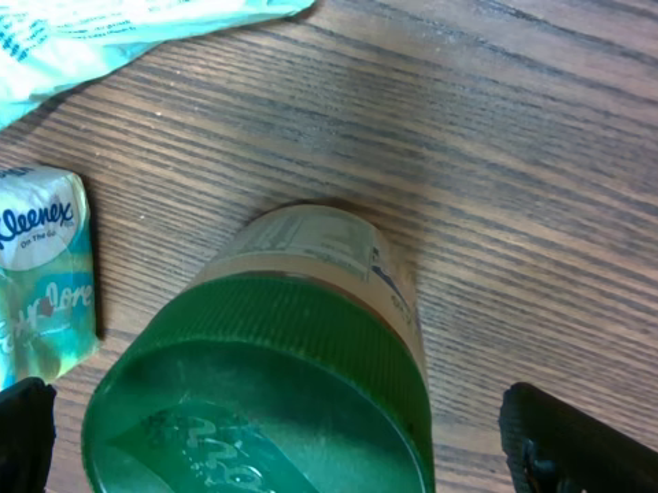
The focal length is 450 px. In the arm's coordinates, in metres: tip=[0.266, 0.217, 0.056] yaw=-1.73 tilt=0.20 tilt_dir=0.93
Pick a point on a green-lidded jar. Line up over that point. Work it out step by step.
Green-lidded jar: pixel (259, 397)
Where the gripper would land: (321, 284)
Gap right in the picture ~ 0.000 m
Gap up in the picture ~ 0.019 m (measured in the arm's xy plane; from this camera angle, the point appears below the landing spot)
Picture right, in the arm's axes = (cos(yaw), sin(yaw)) = (cos(-1.73), sin(-1.73)) = (-0.159, -0.987)
Picture up, in the arm's axes = (-sin(yaw), cos(yaw)) = (0.987, -0.159)
Move = gap right * picture right + gap up * picture up = 0.000 * (-0.159, -0.987) + 0.019 * (0.987, -0.159) = (0.019, -0.003) m
Goal = tip + move = (0.266, 0.217) + (0.019, -0.003) = (0.285, 0.214) m
Distance to move = sqrt(0.019**2 + (-0.003)**2) = 0.019 m
Already lined up (within 0.02 m)? 0.019 < 0.02, so yes
